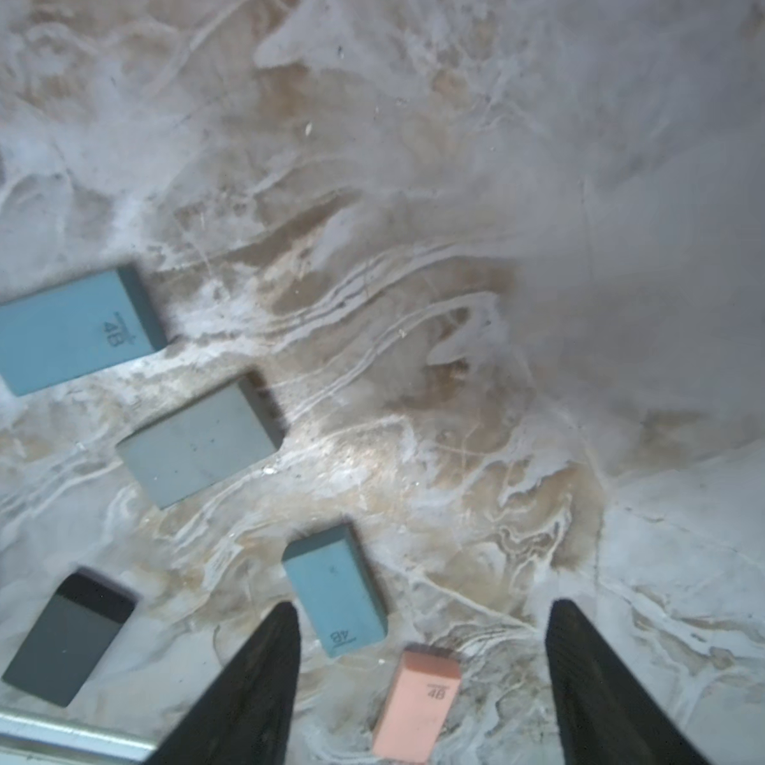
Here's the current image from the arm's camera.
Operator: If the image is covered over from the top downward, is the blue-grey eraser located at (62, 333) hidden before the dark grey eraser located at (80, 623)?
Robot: Yes.
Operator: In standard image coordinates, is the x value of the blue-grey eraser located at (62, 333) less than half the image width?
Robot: Yes.
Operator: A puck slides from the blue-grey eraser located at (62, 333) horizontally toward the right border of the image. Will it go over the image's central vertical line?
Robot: Yes.
